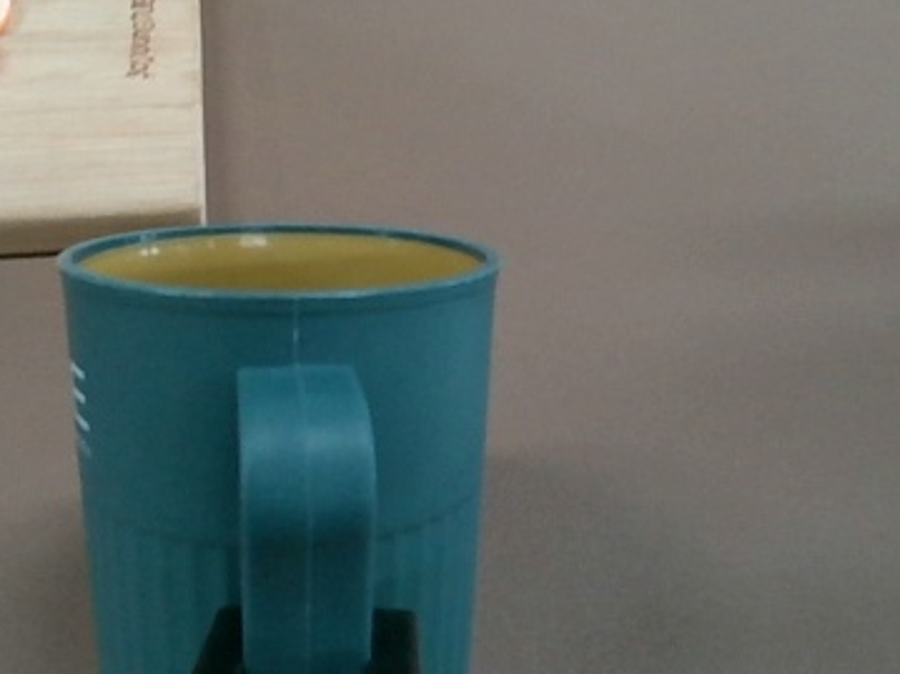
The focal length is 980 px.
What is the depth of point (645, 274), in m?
0.334
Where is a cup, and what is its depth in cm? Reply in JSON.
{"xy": [279, 379], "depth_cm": 13.8}
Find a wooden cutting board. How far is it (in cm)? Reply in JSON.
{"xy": [78, 139], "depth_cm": 35.1}
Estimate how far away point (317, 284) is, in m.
0.200
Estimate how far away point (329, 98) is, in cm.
40.6
